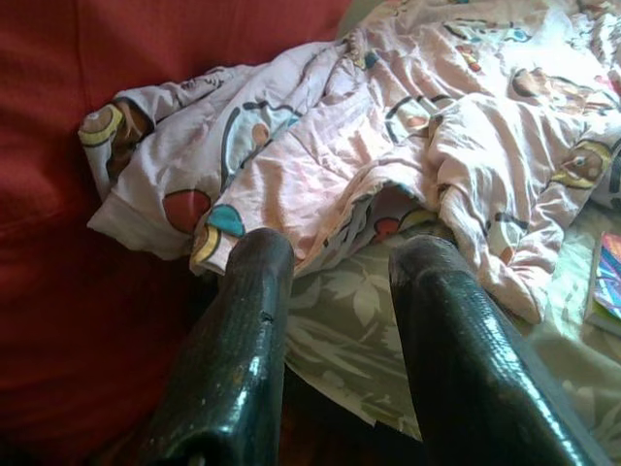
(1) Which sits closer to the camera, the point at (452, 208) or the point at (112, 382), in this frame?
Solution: the point at (452, 208)
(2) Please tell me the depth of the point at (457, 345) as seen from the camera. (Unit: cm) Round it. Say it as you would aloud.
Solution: six centimetres
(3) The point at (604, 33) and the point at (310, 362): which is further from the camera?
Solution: the point at (604, 33)
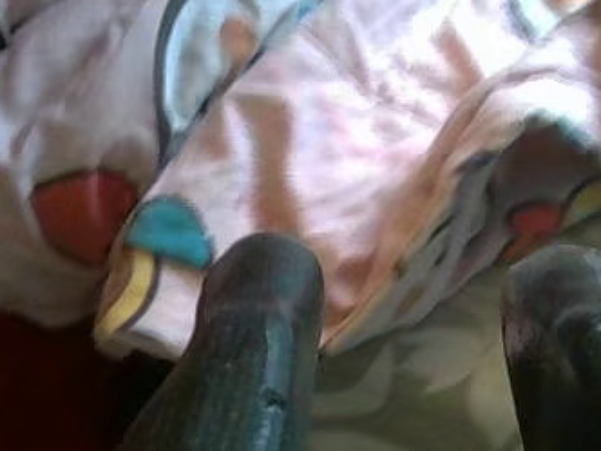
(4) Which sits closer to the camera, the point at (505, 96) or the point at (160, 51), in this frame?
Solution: the point at (505, 96)
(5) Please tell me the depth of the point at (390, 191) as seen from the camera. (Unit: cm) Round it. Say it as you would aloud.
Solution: forty centimetres
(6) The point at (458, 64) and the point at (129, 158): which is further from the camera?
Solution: the point at (458, 64)
